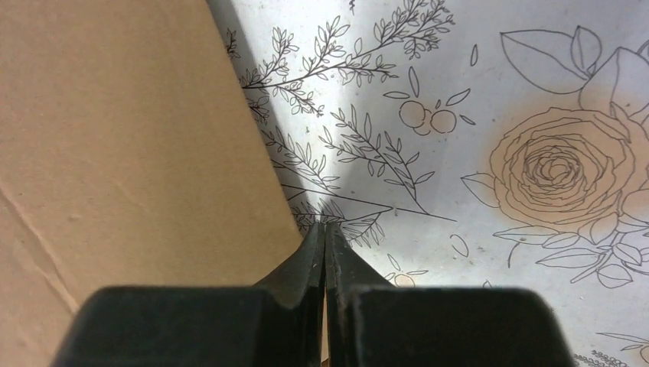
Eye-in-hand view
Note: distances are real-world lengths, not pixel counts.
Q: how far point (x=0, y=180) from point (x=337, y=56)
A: about 114 mm
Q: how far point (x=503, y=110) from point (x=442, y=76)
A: about 21 mm
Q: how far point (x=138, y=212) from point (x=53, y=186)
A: about 26 mm
